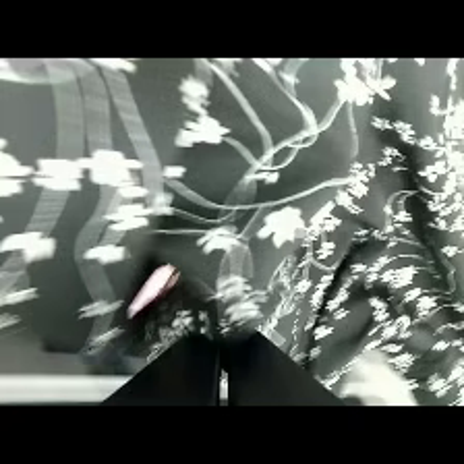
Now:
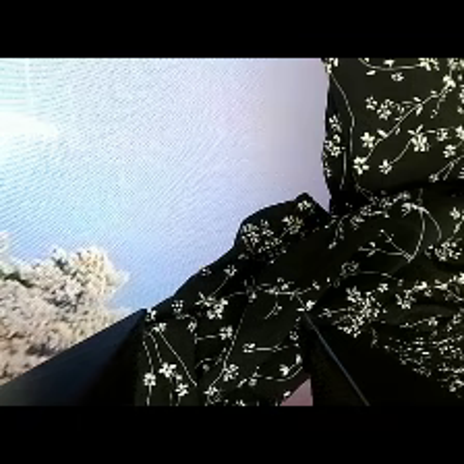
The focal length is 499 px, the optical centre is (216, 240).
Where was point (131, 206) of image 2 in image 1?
out of view
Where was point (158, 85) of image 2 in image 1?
out of view
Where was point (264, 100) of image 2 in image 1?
out of view
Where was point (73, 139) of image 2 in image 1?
out of view
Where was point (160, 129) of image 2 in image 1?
out of view
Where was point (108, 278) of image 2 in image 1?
out of view
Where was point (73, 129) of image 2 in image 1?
out of view
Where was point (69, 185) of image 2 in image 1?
out of view
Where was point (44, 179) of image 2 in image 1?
out of view
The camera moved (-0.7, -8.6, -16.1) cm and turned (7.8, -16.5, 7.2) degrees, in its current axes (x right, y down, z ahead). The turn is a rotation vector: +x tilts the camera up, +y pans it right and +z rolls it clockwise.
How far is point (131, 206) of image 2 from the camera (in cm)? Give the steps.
Match in image 1: out of view, so can't triangulate
Depth by eye ≈ 25.9 cm
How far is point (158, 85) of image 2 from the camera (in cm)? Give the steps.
Match in image 1: out of view, so can't triangulate
Depth by eye ≈ 24.1 cm
